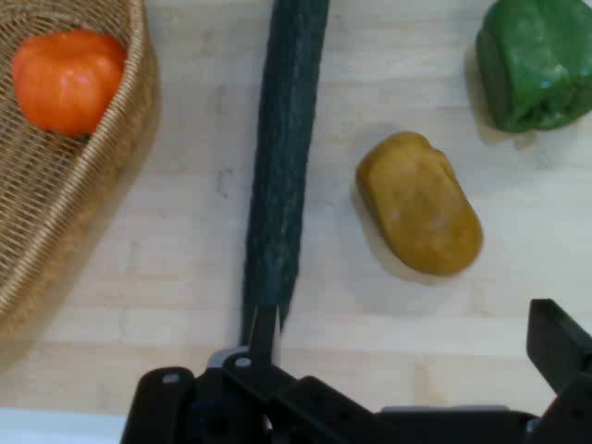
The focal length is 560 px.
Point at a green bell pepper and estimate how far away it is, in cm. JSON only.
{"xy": [536, 60], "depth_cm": 32.6}
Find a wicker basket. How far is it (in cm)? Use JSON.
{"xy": [66, 240], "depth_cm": 36.2}
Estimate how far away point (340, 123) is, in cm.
40.0
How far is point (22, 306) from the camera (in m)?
0.351
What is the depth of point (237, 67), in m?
0.427
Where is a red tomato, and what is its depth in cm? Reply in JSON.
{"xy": [67, 79], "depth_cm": 35.7}
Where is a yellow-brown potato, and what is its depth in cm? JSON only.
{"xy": [422, 203], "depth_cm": 33.0}
